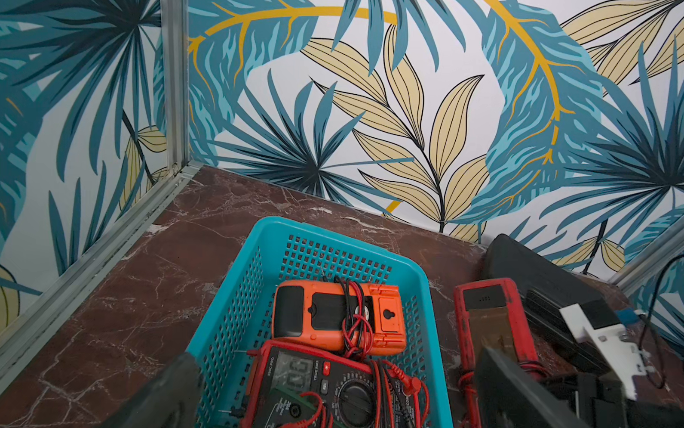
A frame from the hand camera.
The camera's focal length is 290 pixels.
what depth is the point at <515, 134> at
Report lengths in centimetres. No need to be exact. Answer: Its depth is about 62 centimetres.
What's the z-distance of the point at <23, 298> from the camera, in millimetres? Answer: It's roughly 382 millimetres from the lens.
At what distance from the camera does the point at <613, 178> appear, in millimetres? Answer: Roughly 673 millimetres.
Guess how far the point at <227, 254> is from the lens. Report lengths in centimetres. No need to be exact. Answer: I'd estimate 49 centimetres.
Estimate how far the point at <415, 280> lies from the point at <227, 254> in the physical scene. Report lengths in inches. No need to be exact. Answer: Looks like 12 inches.
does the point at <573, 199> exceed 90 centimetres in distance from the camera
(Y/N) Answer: N
